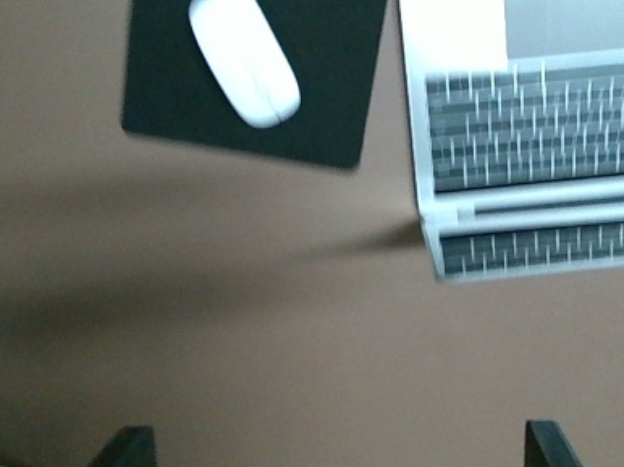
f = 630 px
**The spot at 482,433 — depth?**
Roughly 598 mm

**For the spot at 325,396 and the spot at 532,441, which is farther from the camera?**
The spot at 325,396

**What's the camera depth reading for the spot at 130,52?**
Roughly 533 mm

